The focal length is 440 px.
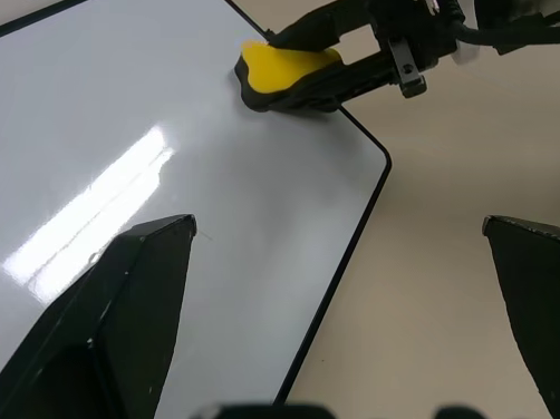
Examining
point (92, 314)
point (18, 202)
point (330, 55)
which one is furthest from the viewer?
point (330, 55)

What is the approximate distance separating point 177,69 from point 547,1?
0.196m

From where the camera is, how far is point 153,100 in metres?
0.233

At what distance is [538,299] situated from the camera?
3.12 inches

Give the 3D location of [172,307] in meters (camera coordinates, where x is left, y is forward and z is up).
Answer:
(0.021, 0.089, -0.019)

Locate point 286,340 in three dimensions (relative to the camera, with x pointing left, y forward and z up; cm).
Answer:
(-0.3, 22.0, -6.5)

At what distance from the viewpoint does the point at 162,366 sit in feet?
0.270

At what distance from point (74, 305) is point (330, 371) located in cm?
18.0

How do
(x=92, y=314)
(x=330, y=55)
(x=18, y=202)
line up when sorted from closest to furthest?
(x=92, y=314) → (x=18, y=202) → (x=330, y=55)

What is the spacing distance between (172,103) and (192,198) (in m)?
0.056

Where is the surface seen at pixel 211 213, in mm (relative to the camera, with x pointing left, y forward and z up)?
(34, 223, -2)

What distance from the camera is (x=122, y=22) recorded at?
0.241 meters

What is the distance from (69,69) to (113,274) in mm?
184

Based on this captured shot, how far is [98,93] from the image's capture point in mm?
220

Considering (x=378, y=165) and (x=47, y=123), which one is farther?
(x=378, y=165)

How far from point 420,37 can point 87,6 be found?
175 mm

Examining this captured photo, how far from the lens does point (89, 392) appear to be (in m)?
0.064

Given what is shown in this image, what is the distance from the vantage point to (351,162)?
285mm

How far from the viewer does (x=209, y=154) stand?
0.770 feet

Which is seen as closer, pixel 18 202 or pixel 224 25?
pixel 18 202

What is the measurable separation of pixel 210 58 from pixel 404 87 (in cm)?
11.6

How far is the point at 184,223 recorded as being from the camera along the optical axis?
0.100m
